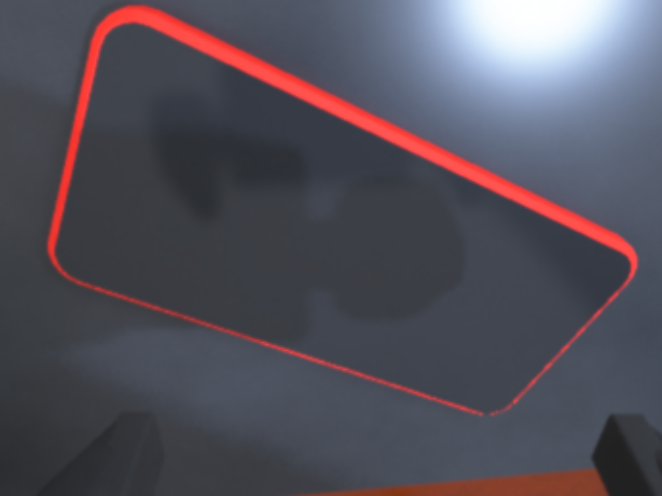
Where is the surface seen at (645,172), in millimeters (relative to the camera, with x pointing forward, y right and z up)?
(159, 87, 20)

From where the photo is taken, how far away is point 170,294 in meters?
0.161

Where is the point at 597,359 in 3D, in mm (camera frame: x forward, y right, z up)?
(194, 93, -40)

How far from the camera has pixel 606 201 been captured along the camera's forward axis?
0.534ft

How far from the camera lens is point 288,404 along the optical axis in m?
0.197

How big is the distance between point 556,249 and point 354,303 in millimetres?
59

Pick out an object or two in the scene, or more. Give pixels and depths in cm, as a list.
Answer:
- phone (315, 222): 15.2 cm

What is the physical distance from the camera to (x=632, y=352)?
0.634 ft

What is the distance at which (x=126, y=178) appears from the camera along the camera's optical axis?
143 millimetres

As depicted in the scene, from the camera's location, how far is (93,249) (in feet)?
0.500

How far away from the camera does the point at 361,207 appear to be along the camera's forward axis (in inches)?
5.92

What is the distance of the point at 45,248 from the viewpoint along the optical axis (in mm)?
161
